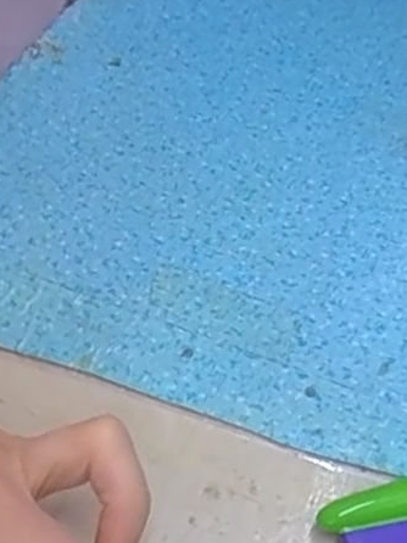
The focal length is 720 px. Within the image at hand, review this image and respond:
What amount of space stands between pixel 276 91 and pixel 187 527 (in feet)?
0.662

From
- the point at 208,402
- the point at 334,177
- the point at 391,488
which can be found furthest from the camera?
the point at 334,177

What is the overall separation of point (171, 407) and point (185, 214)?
8.4cm

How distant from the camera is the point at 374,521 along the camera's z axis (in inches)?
8.14

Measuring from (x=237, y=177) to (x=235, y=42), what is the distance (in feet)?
0.303

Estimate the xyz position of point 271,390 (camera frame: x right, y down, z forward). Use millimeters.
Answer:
(23, 40, 242)

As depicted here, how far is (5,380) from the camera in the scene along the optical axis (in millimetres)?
245

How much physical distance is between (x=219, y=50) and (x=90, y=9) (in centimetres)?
7.4

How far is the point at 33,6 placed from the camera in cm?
52.5

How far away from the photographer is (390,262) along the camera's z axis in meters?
0.274

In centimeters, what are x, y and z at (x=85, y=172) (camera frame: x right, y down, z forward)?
(-4.9, -4.1, 29.7)

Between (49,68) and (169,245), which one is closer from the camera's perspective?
(169,245)

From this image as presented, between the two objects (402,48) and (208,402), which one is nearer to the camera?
(208,402)

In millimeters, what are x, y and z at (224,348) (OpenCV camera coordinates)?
(7, 27, 250)

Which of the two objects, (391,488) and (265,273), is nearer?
(391,488)

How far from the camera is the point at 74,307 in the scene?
0.259 meters

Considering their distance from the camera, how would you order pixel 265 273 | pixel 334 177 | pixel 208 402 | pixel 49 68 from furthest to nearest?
pixel 49 68 → pixel 334 177 → pixel 265 273 → pixel 208 402

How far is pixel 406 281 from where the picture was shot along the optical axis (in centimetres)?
26.9

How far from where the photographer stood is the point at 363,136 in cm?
31.5

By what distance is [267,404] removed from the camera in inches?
9.39

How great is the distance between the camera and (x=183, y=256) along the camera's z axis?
0.274 meters

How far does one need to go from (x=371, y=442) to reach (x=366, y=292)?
59mm

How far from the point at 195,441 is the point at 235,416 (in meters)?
0.016
